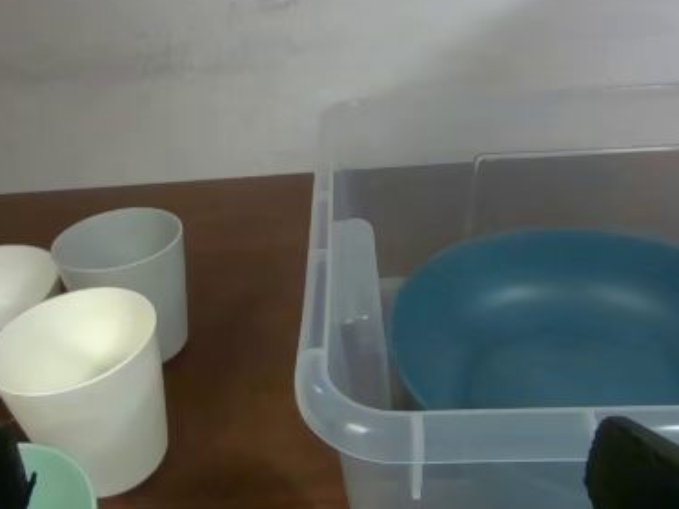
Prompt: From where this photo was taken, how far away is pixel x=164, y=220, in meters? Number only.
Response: 0.369

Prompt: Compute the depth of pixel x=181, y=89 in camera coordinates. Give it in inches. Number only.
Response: 23.0

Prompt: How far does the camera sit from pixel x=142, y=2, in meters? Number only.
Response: 0.543

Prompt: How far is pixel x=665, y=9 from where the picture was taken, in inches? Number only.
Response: 22.1

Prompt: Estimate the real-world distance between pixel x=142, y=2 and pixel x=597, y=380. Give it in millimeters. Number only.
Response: 496

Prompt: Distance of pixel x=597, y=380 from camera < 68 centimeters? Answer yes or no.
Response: yes

